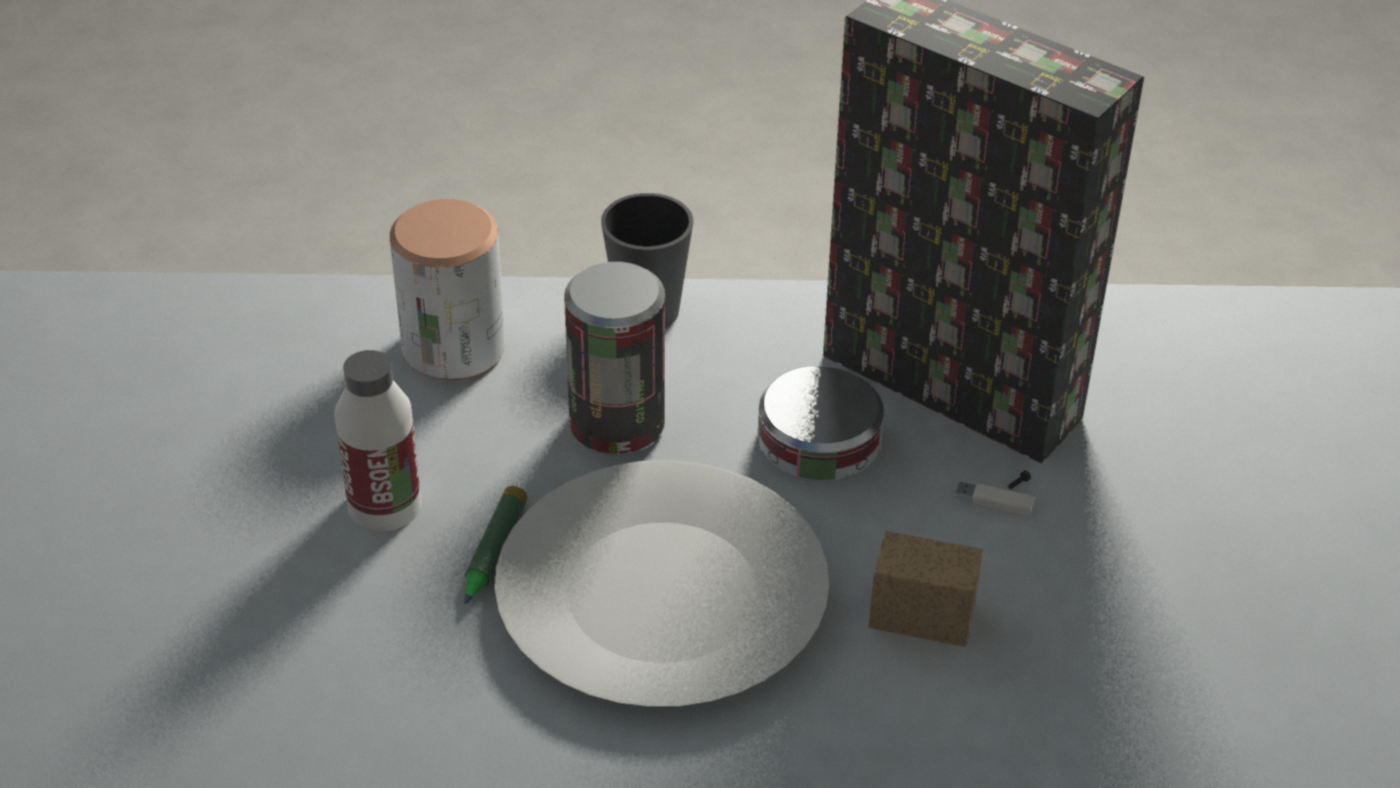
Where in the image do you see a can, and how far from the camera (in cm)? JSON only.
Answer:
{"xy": [448, 288], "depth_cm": 144.4}

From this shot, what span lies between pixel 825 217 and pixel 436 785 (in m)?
1.539

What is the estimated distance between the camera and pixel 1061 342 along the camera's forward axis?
137.3cm

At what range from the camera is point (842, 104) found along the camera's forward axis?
137.9cm

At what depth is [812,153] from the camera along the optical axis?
2.781 metres

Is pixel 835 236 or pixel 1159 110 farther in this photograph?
pixel 1159 110

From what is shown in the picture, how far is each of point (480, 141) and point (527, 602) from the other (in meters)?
1.543

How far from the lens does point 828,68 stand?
9.609 feet

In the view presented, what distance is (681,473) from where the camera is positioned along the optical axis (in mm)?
1415

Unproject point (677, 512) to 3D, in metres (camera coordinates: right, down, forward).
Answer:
(-0.015, 0.078, 1.400)

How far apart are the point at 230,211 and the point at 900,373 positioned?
1.414 metres

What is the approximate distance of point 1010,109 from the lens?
50.93 inches

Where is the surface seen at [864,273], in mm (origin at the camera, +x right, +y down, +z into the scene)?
(112, -82, 1452)

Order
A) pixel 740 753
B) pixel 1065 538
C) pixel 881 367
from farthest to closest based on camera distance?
pixel 881 367
pixel 1065 538
pixel 740 753

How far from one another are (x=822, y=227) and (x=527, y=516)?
134.2 centimetres

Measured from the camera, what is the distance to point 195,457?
1444mm

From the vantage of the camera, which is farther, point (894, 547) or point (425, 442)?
point (425, 442)

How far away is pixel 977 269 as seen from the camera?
138.4cm
